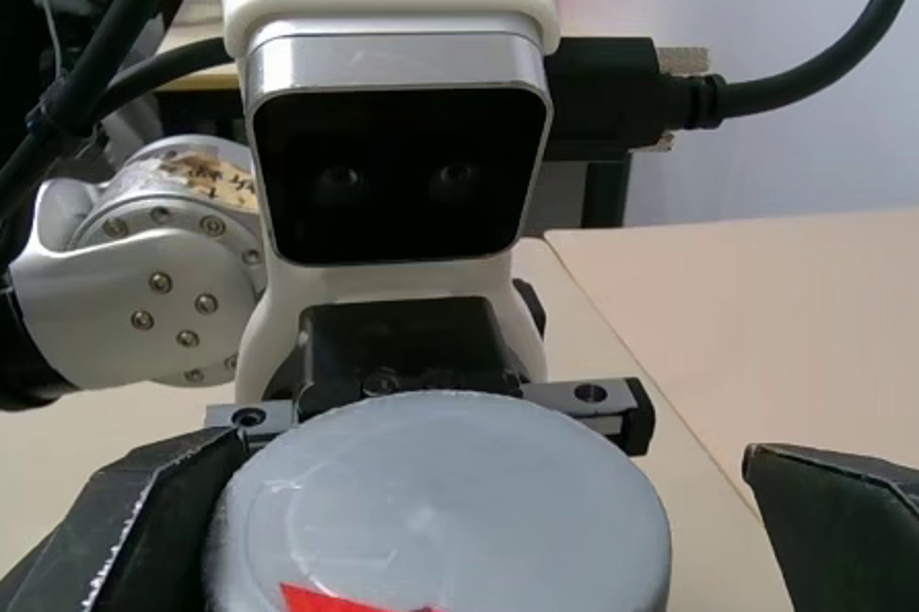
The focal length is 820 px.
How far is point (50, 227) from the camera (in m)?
0.192
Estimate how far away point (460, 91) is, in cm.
10.6
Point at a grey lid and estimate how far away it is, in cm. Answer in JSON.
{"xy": [444, 580], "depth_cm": 7.2}
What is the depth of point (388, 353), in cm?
13.4
